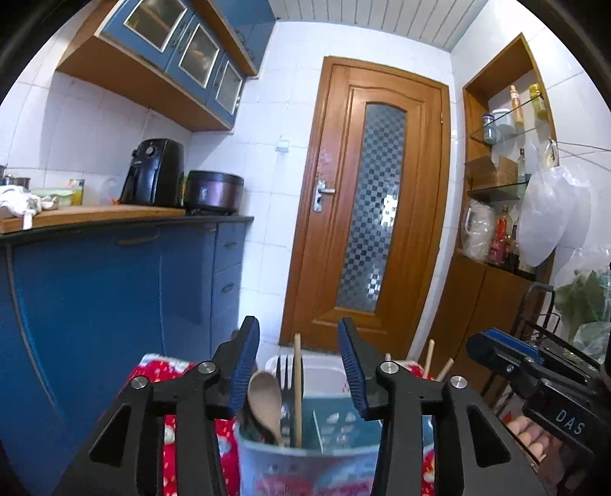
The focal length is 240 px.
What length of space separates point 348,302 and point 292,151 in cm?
96.2

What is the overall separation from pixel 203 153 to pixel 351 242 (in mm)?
1095

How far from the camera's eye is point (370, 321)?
1.399 meters

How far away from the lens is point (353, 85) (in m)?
1.147

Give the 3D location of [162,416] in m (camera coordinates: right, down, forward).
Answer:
(-0.051, 0.057, 0.062)

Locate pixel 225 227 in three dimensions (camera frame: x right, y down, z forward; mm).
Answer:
(-355, -162, 1071)

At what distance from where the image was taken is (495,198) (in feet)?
2.924

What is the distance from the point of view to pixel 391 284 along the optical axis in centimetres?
134.4

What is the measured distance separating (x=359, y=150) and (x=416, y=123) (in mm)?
435

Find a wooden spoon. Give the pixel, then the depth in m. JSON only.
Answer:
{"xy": [265, 400], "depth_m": 0.166}

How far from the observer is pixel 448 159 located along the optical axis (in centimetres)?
115.8

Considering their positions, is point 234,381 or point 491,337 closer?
point 234,381

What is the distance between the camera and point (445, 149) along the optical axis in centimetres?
115.0

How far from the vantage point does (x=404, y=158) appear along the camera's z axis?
1.205 meters

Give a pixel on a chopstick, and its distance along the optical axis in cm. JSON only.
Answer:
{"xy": [297, 388], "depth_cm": 16.7}

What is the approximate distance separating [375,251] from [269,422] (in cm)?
127.5

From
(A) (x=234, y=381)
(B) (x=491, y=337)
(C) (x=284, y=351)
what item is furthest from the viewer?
(C) (x=284, y=351)

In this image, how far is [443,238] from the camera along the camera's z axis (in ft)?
4.101

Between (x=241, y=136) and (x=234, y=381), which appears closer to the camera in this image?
(x=234, y=381)
